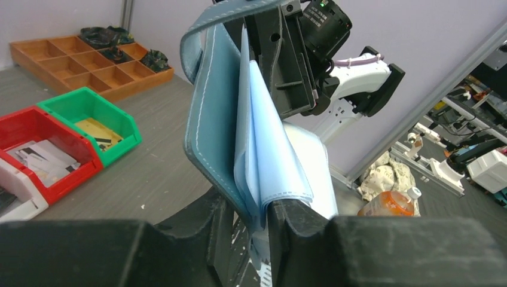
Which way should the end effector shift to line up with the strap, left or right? Left
